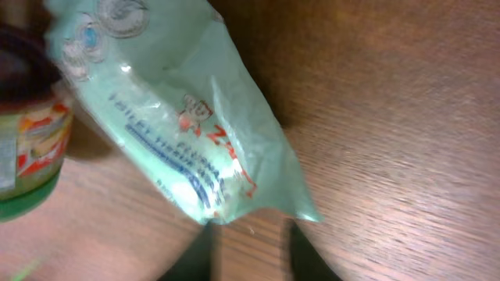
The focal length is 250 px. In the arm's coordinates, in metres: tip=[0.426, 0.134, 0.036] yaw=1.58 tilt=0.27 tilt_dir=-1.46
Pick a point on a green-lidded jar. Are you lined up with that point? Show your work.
Green-lidded jar: at (35, 105)
Where the gripper would land: (269, 173)
Offset right in the image ≈ -0.106 m
Offset up in the image ≈ 0.036 m
Image right, in the arm's axes = (cos(yaw), sin(yaw)) = (cos(1.58), sin(1.58)) = (-0.009, 1.000)
Image up, in the arm's axes = (-sin(yaw), cos(yaw)) = (-1.000, -0.009)
Move = offset right × image right + offset up × image up = -0.106 × (-0.009, 1.000) + 0.036 × (-1.000, -0.009) = (-0.035, -0.106) m
Target = tip + move = (0.426, 0.134) + (-0.035, -0.106) = (0.391, 0.028) m
Length of the move = √((-0.035)² + (-0.106)²) = 0.112 m
Lined up (within 0.02 m)? 0.112 ≥ 0.02, so no
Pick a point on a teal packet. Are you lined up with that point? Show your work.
Teal packet: at (144, 53)
Where the gripper would land: (269, 173)
Offset right in the image ≈ -0.038 m
Offset up in the image ≈ 0.062 m
Image right, in the arm's axes = (cos(yaw), sin(yaw)) = (cos(1.58), sin(1.58)) = (-0.009, 1.000)
Image up, in the arm's axes = (-sin(yaw), cos(yaw)) = (-1.000, -0.009)
Move = offset right × image right + offset up × image up = -0.038 × (-0.009, 1.000) + 0.062 × (-1.000, -0.009) = (-0.062, -0.039) m
Target = tip + move = (0.426, 0.134) + (-0.062, -0.039) = (0.364, 0.095) m
Length of the move = √((-0.062)² + (-0.039)²) = 0.073 m
Lined up (within 0.02 m)? 0.073 ≥ 0.02, so no
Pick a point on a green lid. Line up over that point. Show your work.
Green lid: at (16, 206)
Where the gripper would land: (269, 173)
Offset right in the image ≈ -0.125 m
Offset up in the image ≈ -0.016 m
Image right, in the arm's axes = (cos(yaw), sin(yaw)) = (cos(1.58), sin(1.58)) = (-0.009, 1.000)
Image up, in the arm's axes = (-sin(yaw), cos(yaw)) = (-1.000, -0.009)
Move = offset right × image right + offset up × image up = -0.125 × (-0.009, 1.000) + (-0.016) × (-1.000, -0.009) = (0.017, -0.125) m
Target = tip + move = (0.426, 0.134) + (0.017, -0.125) = (0.443, 0.009) m
Length of the move = √(0.017² + (-0.125)²) = 0.126 m
Lined up before moving (within 0.02 m)? 0.126 ≥ 0.02, so no
